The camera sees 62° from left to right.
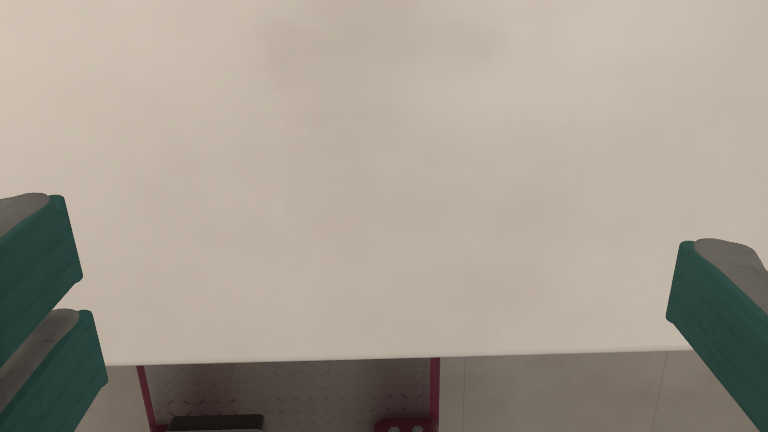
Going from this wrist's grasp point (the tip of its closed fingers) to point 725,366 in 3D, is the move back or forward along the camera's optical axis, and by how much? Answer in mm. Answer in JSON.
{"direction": "back", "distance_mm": 20}

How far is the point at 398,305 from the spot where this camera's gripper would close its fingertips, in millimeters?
175

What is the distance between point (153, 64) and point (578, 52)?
0.171m

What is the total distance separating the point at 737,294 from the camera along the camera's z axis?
11.0 centimetres

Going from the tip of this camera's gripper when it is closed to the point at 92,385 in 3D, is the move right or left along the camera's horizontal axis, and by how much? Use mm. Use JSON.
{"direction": "left", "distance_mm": 60}

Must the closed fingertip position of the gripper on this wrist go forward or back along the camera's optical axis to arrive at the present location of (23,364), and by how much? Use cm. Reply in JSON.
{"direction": "back", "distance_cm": 1.7}

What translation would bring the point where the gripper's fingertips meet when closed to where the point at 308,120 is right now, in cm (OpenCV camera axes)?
(-3.1, -5.4, 13.4)

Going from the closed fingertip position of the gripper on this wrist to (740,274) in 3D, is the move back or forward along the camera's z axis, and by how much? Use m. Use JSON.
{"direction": "back", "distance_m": 0.018}

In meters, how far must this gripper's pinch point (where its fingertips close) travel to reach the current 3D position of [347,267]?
0.164

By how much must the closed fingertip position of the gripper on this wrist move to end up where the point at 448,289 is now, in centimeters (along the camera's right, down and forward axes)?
(3.1, 2.0, 16.9)

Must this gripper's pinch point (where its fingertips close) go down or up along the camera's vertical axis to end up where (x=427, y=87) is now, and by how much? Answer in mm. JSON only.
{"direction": "up", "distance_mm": 67}

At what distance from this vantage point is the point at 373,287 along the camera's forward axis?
300 mm

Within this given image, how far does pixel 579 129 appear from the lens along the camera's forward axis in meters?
0.270

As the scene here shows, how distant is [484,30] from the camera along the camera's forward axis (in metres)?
0.252

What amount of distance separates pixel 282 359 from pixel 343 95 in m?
0.137

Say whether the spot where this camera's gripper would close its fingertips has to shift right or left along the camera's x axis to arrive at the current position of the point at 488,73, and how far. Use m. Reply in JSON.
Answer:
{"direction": "right", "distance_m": 0.043}

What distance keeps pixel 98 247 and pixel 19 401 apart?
0.194 meters

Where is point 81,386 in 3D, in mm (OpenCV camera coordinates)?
(-61, 34, 128)

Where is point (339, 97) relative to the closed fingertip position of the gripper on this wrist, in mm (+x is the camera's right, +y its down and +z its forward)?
(-18, -63, 130)

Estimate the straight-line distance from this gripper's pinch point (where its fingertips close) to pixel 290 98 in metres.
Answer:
0.149
